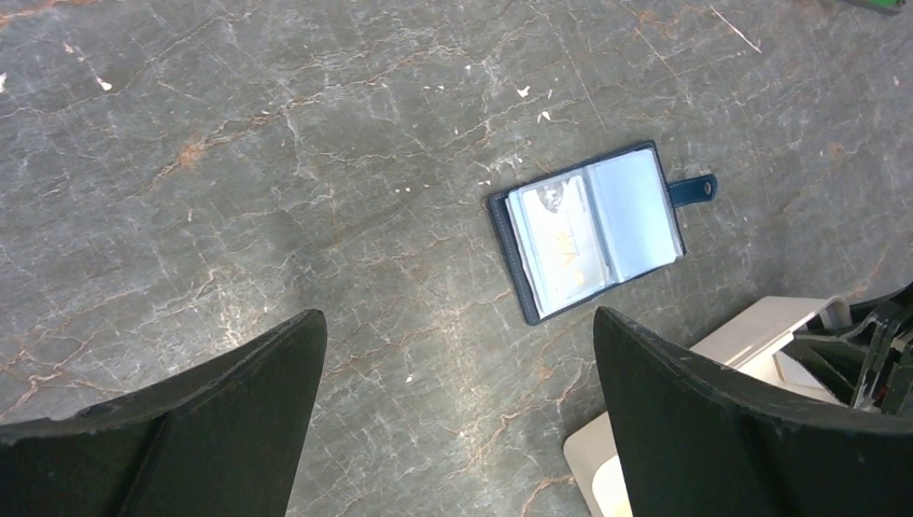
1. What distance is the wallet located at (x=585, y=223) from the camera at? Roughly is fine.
Approx. 14 inches.
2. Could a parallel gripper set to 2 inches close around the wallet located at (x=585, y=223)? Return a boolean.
False
